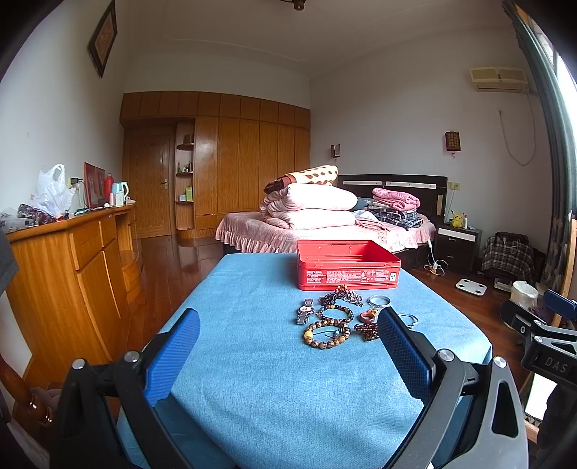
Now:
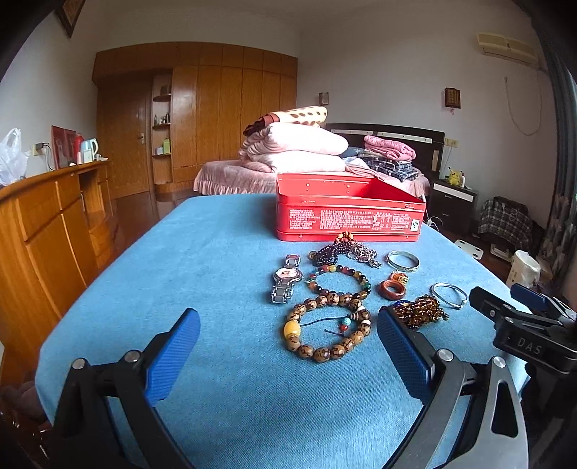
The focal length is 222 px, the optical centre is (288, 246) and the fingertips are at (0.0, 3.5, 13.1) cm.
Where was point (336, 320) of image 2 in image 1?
[332, 332]
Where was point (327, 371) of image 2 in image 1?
[326, 353]
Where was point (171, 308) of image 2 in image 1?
[240, 327]
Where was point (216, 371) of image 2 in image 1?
[271, 352]
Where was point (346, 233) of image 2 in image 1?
[342, 285]
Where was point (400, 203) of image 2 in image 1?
[380, 263]
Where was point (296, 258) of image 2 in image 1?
[311, 301]
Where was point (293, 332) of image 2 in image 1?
[308, 335]
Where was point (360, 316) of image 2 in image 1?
[344, 329]
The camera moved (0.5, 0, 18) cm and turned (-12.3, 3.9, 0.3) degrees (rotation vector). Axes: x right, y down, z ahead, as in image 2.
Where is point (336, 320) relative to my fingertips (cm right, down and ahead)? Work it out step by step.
Match in image 1: (332, 332)
Lens distortion: too large to triangulate
Estimated depth ≈ 18.1 cm
Right of the camera ≈ 4.2 cm
Down from the camera ≈ 6.5 cm
From the fingertips = (right, down, depth) - fingertips = (4.2, 6.5, 18.1) - (0.0, 3.5, 13.1) = (4.2, 3.0, 5.0) cm
If I closed now, would that point be between the fingertips? no
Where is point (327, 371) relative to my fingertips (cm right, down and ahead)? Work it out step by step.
Match in image 1: (326, 353)
Lens distortion: large, but it has little effect on this depth
Without the rotation = (326, 353) rotated by (12.3, -3.9, -0.3) degrees = (309, 298)
Shift in y = 298 - 371 = -73 px
Pixels from centre = 298 - 246 = 52 px
Depth = (focal length · move down - pixels from centre · move ahead) / shift = (222 · 0 - 52 · 18) / (-73) = (0 - 936) / (-73) = -936 / (-73) = 12.8 cm
Right of the camera ≈ 2.6 cm
Down from the camera ≈ 8.3 cm
From the fingertips = (right, down, depth) - fingertips = (2.6, 8.3, 12.8) - (0.0, 3.5, 13.1) = (2.6, 4.8, -0.3) cm
If I closed now, would that point be between the fingertips? no
